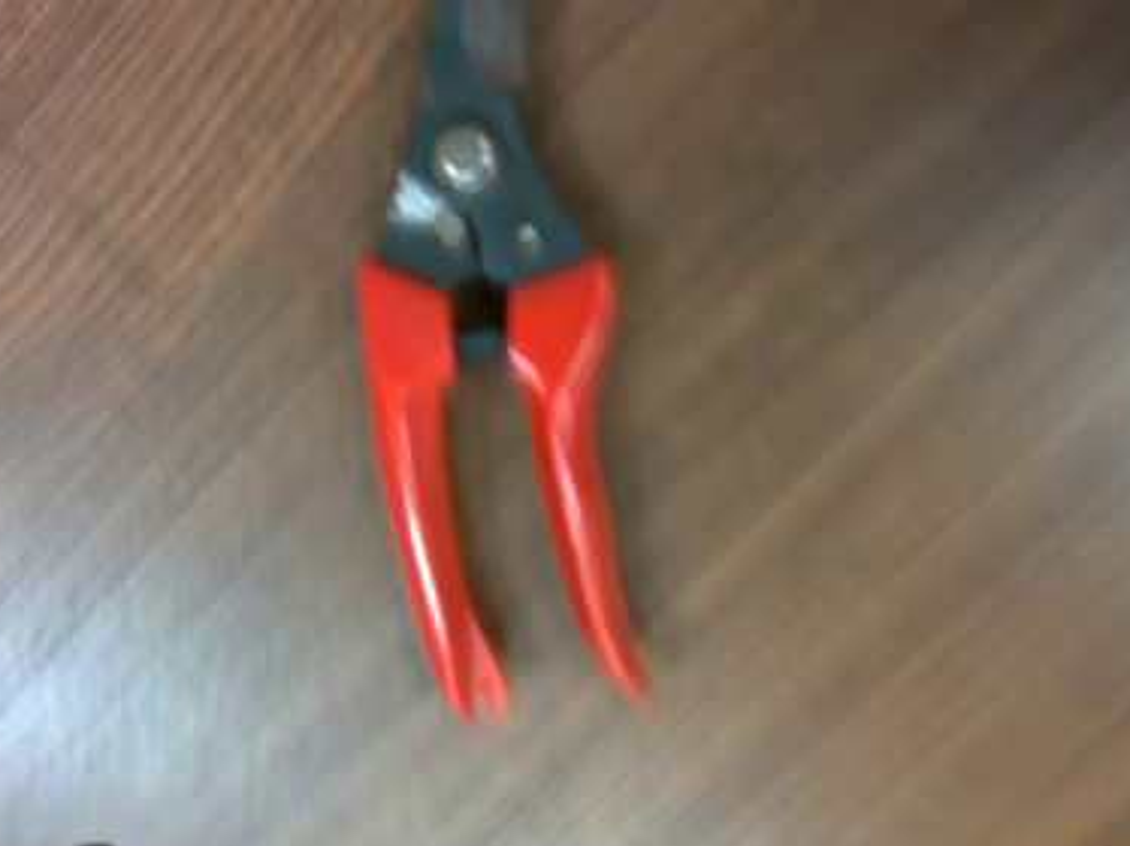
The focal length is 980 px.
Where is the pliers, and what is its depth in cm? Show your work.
Pixel: (484, 276)
Opposite edges: (369, 366), (606, 347)
Size in the image = √((606 - 369)² + (366 - 347)²) = 238 px
Real size ≈ 4.7 cm
Depth = focal length × real size / size in the image = 980 × 4.7 / 238 = 19.4 cm
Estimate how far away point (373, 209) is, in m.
0.200
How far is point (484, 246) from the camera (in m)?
0.191
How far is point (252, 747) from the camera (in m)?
0.235
